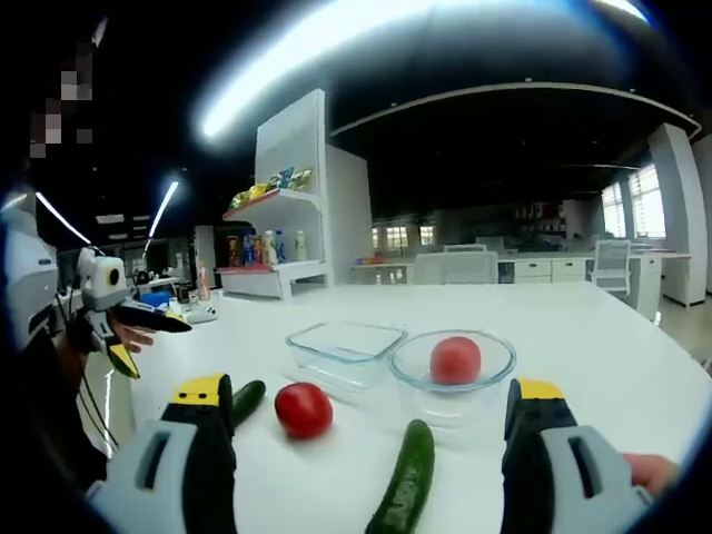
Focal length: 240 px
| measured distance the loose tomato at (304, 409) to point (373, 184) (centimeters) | 443.9 |
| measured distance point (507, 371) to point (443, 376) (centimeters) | 9.5 |
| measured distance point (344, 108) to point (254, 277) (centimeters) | 269.4 |
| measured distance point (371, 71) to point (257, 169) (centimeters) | 175.4 |
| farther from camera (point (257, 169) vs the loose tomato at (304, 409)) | point (257, 169) |
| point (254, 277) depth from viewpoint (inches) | 46.0 |
